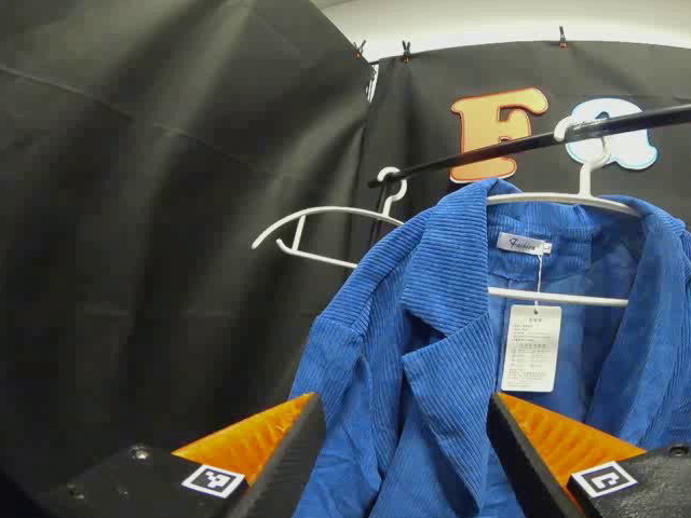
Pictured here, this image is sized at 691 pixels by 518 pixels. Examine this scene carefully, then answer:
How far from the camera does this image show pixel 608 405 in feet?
0.633

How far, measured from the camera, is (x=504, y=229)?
0.286m

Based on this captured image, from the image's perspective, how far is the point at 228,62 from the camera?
2.079 feet

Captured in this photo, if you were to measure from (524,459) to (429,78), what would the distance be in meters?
1.142

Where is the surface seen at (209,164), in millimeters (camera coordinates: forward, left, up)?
(671, 296, 218)

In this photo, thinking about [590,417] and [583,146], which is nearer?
[590,417]

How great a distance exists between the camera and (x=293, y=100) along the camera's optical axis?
32.25 inches

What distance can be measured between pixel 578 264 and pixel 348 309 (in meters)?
0.208

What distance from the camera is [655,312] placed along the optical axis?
179 mm

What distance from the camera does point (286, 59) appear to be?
0.763 meters

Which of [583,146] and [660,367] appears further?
[583,146]

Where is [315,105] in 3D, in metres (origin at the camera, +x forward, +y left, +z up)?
(0.889, 0.101, 0.488)

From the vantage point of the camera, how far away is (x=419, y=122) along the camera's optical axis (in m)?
0.929

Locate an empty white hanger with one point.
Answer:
[326,234]

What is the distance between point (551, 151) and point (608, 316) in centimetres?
61.5

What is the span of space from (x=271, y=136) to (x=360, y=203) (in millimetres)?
368

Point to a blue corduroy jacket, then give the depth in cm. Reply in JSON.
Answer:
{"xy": [423, 360], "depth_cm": 23.5}

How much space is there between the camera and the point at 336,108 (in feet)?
3.140
